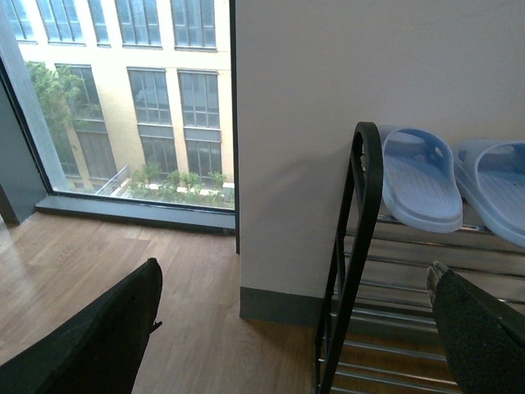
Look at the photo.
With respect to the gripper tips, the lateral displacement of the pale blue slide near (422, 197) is 17 cm right.
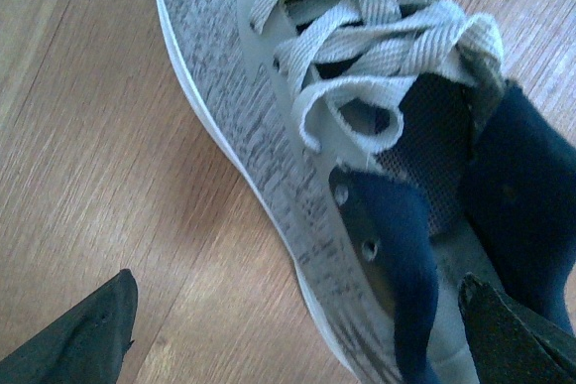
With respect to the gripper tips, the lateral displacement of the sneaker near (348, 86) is 1 cm right.
